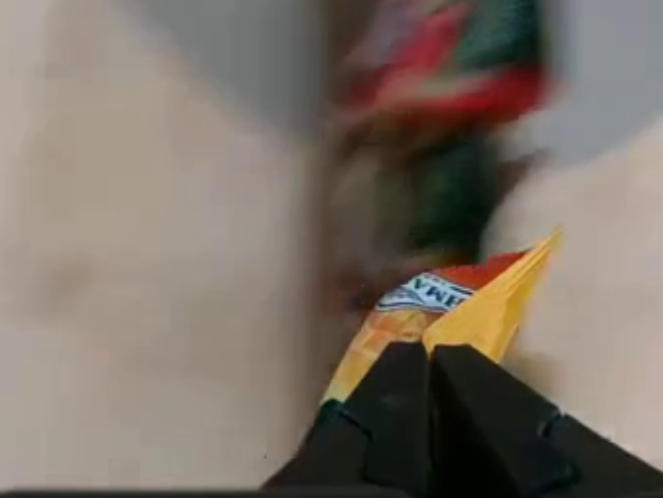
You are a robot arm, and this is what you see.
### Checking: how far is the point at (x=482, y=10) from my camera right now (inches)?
Around 8.6 in.

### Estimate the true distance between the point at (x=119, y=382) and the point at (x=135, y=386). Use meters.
Around 0.006 m.

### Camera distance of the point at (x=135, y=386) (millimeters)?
Around 264 mm.

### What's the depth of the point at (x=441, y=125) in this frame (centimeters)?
Around 22.5 cm.

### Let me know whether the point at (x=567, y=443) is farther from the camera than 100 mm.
No.

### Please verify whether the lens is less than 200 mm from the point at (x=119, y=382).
No.

